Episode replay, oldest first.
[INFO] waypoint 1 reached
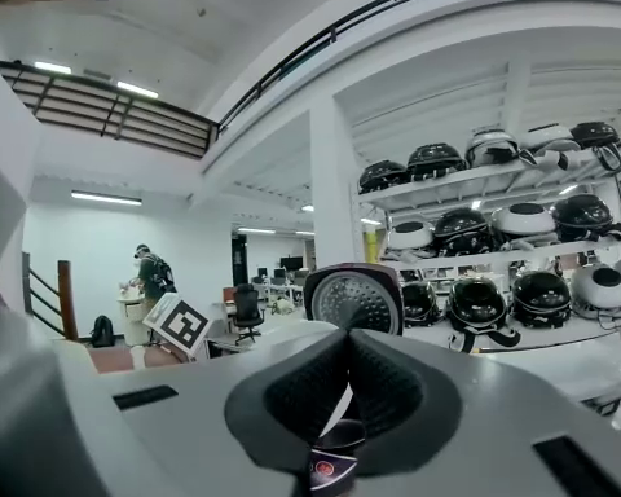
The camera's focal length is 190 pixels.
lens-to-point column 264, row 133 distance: 1.74 m
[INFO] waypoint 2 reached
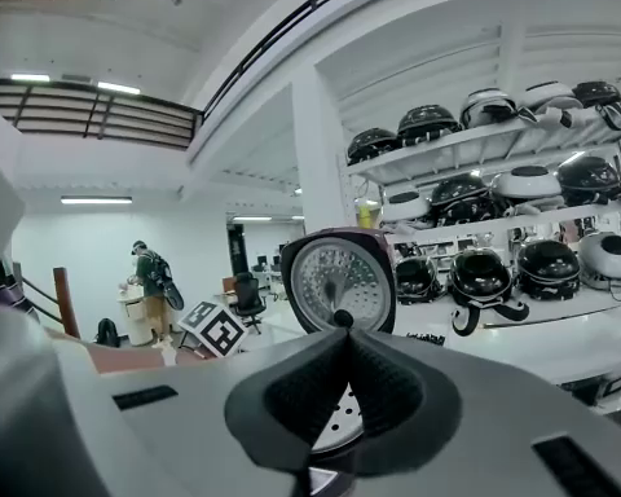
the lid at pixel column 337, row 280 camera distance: 0.41 m
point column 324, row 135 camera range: 1.05 m
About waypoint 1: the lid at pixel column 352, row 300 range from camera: 0.48 m
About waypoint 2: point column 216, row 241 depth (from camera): 4.47 m
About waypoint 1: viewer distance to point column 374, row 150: 2.37 m
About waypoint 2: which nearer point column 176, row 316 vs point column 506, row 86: point column 506, row 86
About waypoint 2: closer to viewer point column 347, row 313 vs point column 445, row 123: point column 347, row 313
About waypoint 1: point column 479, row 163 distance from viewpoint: 0.71 m
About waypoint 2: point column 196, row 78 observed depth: 3.16 m
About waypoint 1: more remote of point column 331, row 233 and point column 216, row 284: point column 216, row 284
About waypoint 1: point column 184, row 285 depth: 3.88 m
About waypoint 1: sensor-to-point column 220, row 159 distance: 2.46 m
